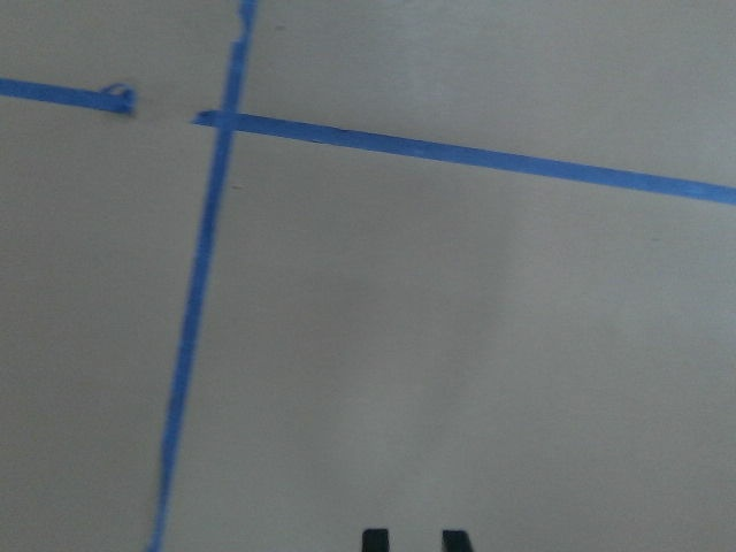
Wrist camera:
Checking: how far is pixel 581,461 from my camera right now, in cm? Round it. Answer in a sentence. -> In camera coordinates, pixel 581,461 has a depth of 32 centimeters.
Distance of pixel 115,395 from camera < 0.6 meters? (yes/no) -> Yes.
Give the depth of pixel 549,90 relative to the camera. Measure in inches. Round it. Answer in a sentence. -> The camera sees pixel 549,90 at a depth of 12 inches.
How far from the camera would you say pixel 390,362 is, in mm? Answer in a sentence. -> Seen from the camera, pixel 390,362 lies at a depth of 312 millimeters.
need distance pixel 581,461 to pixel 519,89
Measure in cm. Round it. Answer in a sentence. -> Pixel 519,89 lies at a distance from pixel 581,461 of about 22 centimeters.
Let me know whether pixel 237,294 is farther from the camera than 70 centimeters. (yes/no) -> No.
